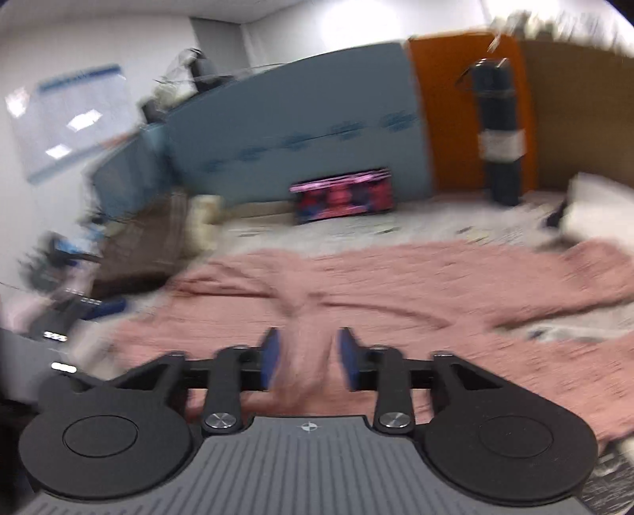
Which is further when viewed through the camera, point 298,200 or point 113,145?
point 113,145

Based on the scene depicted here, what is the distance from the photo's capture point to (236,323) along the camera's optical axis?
286 mm

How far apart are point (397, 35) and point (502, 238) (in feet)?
12.44

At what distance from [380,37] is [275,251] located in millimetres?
3823

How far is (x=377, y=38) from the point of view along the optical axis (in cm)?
282.7

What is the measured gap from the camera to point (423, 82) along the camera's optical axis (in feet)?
1.30

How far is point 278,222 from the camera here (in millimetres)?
524

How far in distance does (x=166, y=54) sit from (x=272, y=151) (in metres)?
3.01

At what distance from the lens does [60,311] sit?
212 mm

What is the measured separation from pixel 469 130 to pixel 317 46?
3.82 metres

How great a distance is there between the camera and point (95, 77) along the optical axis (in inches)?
65.82

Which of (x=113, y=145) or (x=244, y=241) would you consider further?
(x=113, y=145)

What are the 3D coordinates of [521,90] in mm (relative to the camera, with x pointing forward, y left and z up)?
(315, -340, 273)

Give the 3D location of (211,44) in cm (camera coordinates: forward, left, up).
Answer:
(276.5, 115.5, 268.4)

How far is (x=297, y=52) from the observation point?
329.0cm

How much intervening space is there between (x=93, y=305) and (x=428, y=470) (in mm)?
306

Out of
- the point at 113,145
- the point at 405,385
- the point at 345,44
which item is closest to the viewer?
the point at 405,385

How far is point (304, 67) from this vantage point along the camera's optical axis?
0.40 m

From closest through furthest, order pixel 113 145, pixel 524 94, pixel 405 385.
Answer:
pixel 405 385, pixel 524 94, pixel 113 145

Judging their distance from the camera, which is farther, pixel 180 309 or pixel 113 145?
pixel 113 145

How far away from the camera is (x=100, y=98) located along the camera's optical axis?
1771 millimetres

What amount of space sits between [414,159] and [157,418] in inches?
19.24

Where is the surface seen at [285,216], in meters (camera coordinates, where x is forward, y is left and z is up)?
(0.530, 0.036, 0.084)
